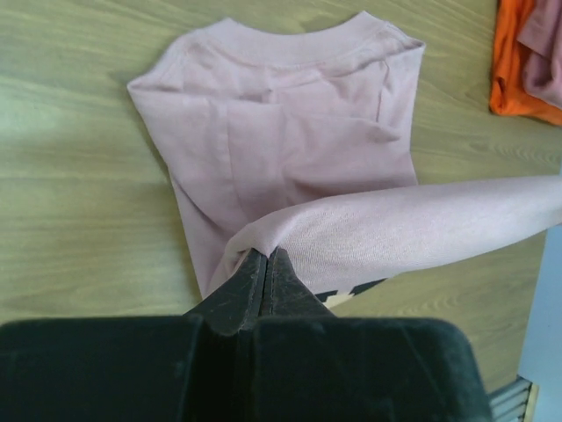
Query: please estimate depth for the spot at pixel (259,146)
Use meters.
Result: Roughly 0.280 m from the viewpoint.
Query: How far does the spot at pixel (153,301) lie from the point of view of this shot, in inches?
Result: Somewhere near 10.1 in.
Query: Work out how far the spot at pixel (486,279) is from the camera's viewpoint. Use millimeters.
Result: The spot at pixel (486,279) sits about 512 mm away.
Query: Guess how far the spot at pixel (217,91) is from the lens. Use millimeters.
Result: Looks like 255 mm.
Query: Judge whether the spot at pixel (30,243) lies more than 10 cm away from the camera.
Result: Yes.
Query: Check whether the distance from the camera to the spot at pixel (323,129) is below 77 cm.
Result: Yes.
